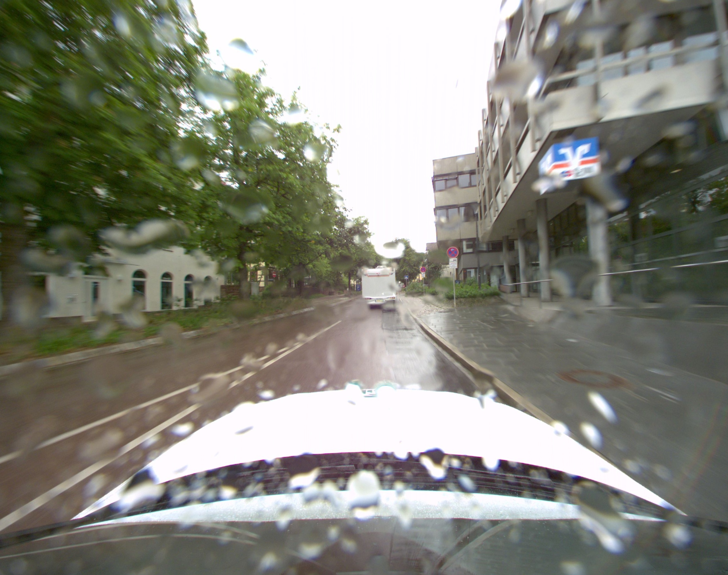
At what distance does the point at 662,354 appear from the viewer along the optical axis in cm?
432

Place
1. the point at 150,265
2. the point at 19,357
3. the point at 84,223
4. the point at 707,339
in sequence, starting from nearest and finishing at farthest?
1. the point at 707,339
2. the point at 19,357
3. the point at 84,223
4. the point at 150,265

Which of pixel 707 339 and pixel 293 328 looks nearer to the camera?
pixel 707 339

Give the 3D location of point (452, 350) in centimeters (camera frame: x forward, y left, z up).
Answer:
(595, -181, -140)

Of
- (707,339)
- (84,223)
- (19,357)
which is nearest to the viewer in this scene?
(707,339)

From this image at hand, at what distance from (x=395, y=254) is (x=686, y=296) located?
54.9 metres

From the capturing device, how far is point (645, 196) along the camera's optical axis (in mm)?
9159

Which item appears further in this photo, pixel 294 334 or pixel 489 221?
pixel 489 221

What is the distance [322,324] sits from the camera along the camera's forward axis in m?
10.5

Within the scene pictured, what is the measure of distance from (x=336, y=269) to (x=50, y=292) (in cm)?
2727

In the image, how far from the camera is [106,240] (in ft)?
29.7

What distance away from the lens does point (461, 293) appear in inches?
587

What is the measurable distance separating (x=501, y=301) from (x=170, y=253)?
66.9 ft

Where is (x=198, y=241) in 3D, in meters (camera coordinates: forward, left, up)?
(9.53, 5.95, 1.52)

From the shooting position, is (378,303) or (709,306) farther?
(378,303)

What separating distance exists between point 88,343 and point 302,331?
5.34 metres

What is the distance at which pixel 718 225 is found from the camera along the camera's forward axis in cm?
670

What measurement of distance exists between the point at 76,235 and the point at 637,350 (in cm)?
1374

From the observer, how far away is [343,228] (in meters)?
24.1

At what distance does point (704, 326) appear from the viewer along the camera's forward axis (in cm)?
397

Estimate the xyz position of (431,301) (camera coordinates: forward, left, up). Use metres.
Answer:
(20.34, -4.68, -1.12)

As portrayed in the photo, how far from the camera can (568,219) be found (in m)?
17.6

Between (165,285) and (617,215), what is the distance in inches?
957
